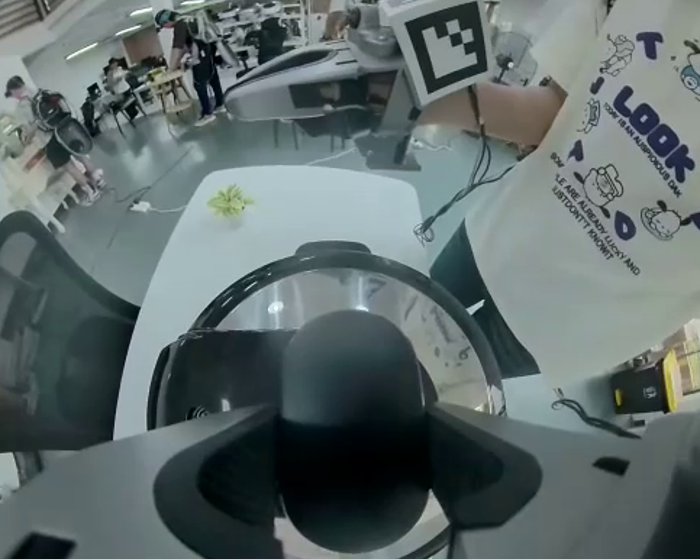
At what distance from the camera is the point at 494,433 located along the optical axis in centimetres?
5.9

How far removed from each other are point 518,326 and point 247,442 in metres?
0.38

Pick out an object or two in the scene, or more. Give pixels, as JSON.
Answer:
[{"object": "glass lid", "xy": [457, 326]}]

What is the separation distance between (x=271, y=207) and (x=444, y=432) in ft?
1.75

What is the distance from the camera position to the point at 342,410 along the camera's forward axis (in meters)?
0.09

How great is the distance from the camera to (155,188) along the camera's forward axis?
1851mm

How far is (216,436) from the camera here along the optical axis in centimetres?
6.0

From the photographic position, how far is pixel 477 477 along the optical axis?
0.186 feet

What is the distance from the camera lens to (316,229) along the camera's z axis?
18.88 inches

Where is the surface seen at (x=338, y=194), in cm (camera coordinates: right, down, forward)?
(-2.9, -21.6, 54.4)

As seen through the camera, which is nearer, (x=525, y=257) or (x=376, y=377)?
(x=376, y=377)

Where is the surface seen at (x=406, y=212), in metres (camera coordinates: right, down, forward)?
(0.143, -0.173, 0.544)

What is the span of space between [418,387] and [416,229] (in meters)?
0.48

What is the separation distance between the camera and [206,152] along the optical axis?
2150 mm

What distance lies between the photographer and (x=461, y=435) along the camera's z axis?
6.9 cm

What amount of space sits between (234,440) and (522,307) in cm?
37.8

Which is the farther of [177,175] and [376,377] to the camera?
[177,175]

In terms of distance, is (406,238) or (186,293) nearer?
(186,293)
